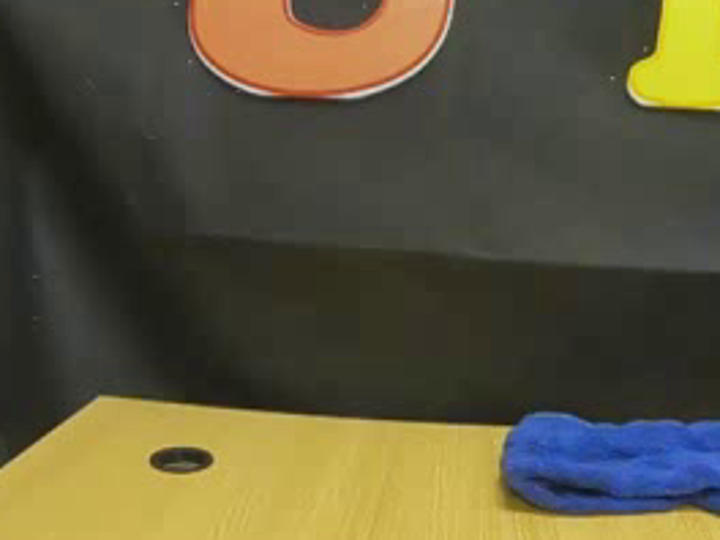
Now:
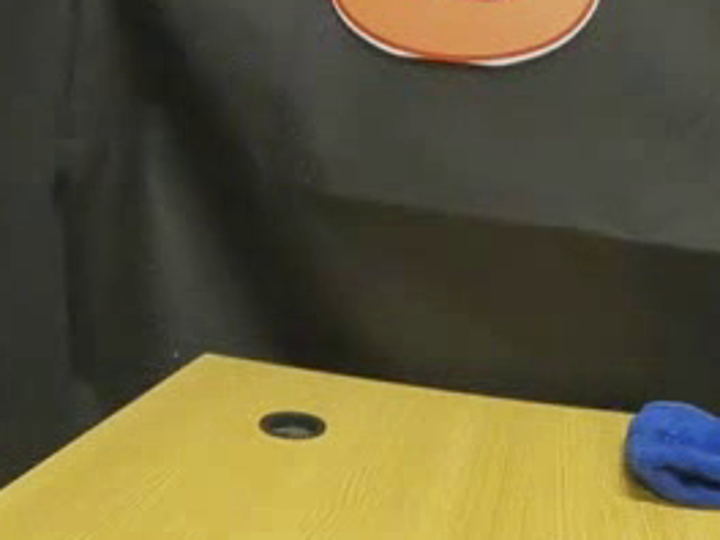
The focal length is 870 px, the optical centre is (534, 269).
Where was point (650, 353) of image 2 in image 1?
[521, 367]
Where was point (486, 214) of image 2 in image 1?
[353, 242]
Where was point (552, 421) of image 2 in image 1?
[430, 439]
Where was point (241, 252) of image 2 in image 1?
[125, 295]
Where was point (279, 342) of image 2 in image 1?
[167, 380]
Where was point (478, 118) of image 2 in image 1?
[339, 151]
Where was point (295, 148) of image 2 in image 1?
[167, 190]
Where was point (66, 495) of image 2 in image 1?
out of view
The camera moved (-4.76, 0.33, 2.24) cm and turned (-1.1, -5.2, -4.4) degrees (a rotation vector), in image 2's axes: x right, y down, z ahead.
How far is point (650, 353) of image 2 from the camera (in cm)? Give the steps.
Same point in image 1: (521, 367)
Lens distortion: too large to triangulate
Depth ≈ 76.1 cm
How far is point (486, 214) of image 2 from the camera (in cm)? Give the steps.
Same point in image 1: (353, 242)
Lens distortion: too large to triangulate
Depth ≈ 76.5 cm
